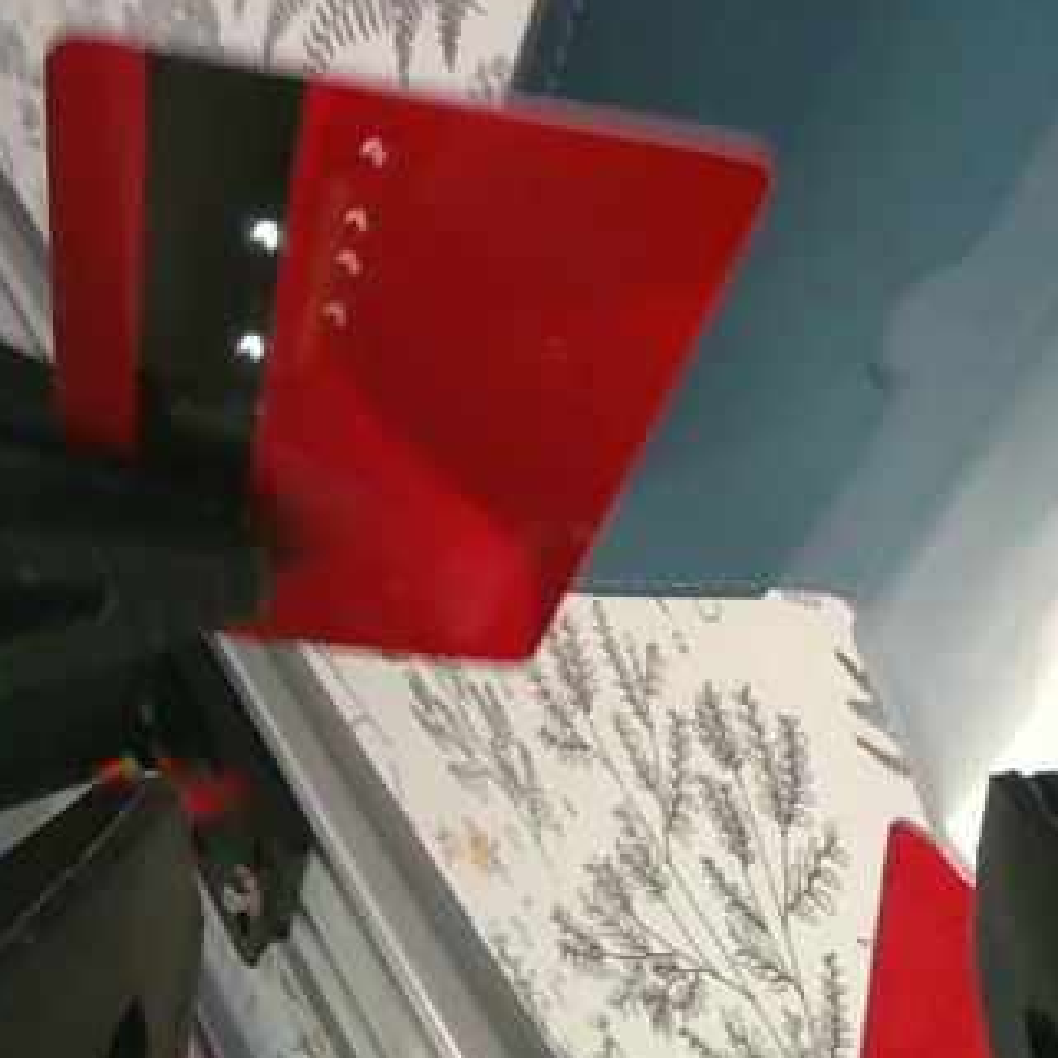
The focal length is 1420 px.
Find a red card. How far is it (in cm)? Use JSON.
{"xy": [387, 285], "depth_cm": 11.6}
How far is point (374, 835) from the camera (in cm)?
37.5
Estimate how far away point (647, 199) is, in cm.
10.9
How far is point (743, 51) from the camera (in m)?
0.14
